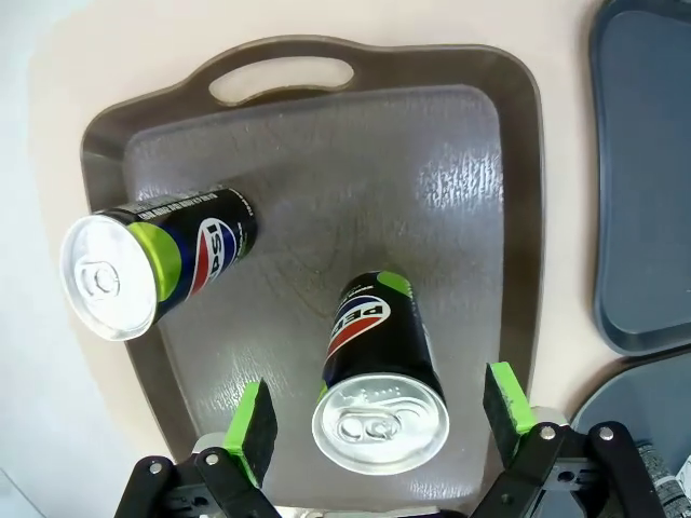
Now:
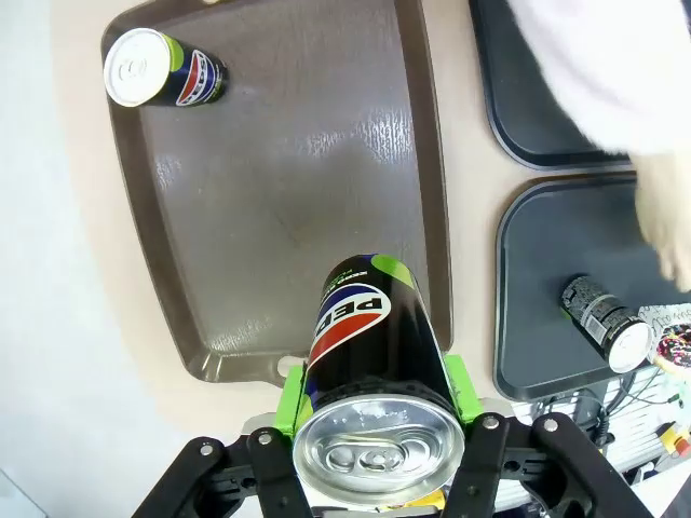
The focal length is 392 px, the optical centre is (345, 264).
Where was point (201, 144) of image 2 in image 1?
[221, 302]
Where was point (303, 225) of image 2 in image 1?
hidden
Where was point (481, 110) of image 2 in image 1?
[585, 284]
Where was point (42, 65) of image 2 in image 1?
[19, 154]
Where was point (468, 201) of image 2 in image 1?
[548, 385]
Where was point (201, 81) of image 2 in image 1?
[215, 267]
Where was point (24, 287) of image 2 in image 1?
[25, 389]
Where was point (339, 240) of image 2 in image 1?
hidden
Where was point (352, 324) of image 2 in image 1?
moved
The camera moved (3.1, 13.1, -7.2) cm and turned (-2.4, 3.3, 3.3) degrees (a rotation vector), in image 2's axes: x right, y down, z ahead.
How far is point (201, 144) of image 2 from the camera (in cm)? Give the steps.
In image 1: (221, 302)
Lens distortion: too large to triangulate
Depth by eye ≈ 33.0 cm
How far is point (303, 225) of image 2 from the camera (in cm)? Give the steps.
In image 1: hidden, so can't triangulate
Depth by eye ≈ 35.7 cm
